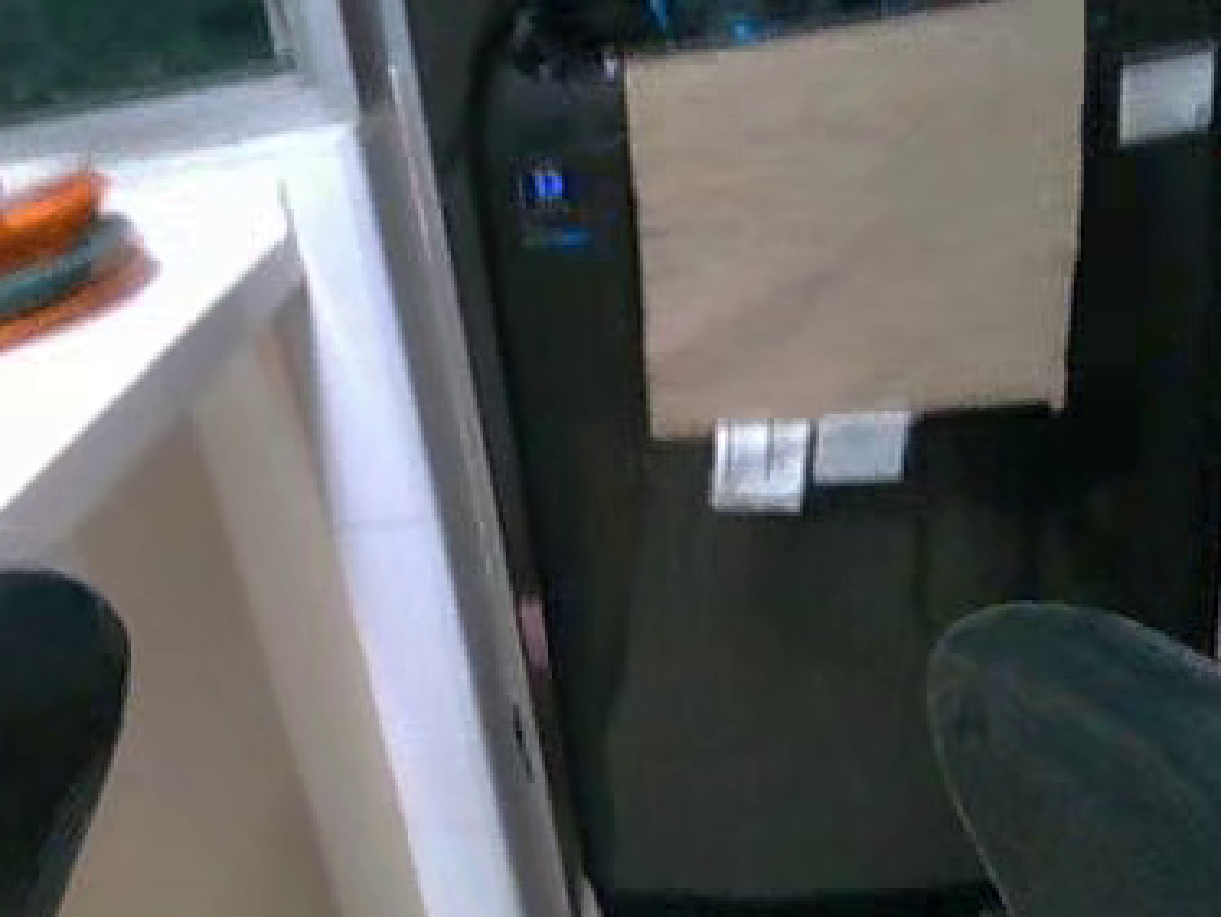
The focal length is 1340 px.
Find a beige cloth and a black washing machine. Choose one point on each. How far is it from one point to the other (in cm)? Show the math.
Beige cloth: at (856, 200), depth ≈ 94.0 cm
Black washing machine: at (850, 393), depth ≈ 99.9 cm
Gap across the image ≈ 13.1 cm
Depth gap = 99.9 - 94.0 = 5.9 cm
Straight-line distance = √(gap across the image² + depth gap²) = √(13.1² + 5.9²) = 14.4 cm
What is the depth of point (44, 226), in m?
0.740
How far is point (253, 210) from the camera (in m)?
0.869
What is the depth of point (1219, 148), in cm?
91.1
